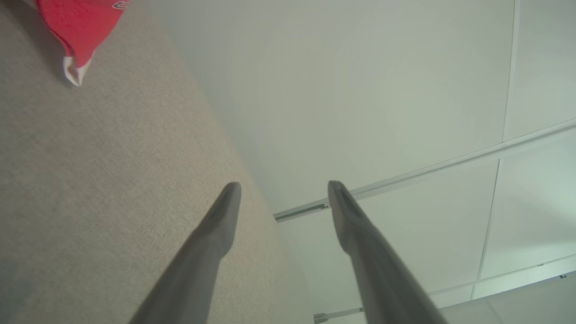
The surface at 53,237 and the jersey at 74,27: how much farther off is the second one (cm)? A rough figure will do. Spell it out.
Two centimetres.
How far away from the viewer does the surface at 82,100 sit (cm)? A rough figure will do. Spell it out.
Eighteen centimetres.
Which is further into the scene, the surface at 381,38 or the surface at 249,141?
The surface at 249,141.
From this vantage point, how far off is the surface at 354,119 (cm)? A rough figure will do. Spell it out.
Eighty-one centimetres.
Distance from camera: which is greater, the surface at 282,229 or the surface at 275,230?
The surface at 282,229.
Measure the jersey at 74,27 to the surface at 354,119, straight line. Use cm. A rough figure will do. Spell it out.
Seventy-seven centimetres.
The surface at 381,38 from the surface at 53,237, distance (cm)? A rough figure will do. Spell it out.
Eighty-three centimetres.
